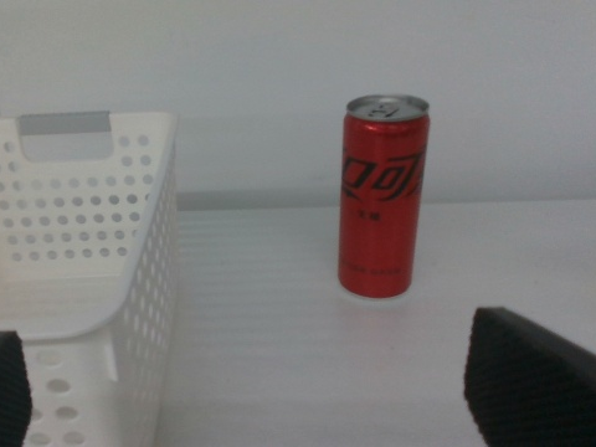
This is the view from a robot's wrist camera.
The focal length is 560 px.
At its longest, the red cola can measures roughly 15.2 centimeters.
The width across the red cola can works out to 5.5 centimeters.
The z-distance from the camera to the red cola can is 36.4 centimeters.
